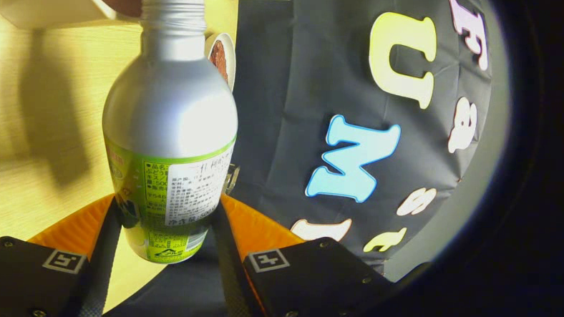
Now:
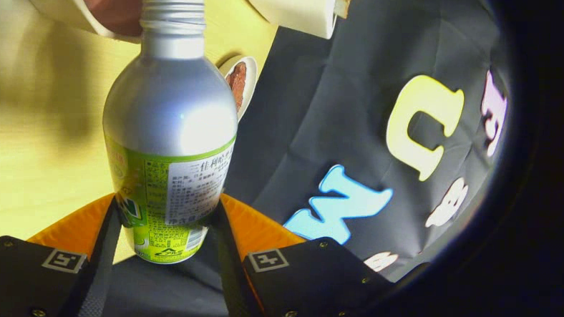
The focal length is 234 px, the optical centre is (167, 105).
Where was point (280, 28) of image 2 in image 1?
[241, 1]
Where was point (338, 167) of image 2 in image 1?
[338, 117]
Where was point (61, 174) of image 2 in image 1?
[86, 192]
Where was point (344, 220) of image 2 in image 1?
[364, 167]
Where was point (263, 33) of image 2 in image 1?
[228, 9]
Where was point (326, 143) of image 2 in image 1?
[317, 98]
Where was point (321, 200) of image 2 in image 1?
[333, 154]
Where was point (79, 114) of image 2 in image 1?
[85, 123]
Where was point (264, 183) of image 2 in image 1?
[272, 154]
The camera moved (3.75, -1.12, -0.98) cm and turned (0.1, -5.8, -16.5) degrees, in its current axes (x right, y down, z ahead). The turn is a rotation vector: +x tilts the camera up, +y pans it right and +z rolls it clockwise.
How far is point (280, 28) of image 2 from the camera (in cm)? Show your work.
Same point in image 1: (241, 1)
Lens distortion: too large to triangulate
Depth by eye ≈ 64.8 cm
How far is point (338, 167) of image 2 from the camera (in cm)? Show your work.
Same point in image 1: (338, 117)
Lens distortion: too large to triangulate
Depth by eye ≈ 53.2 cm
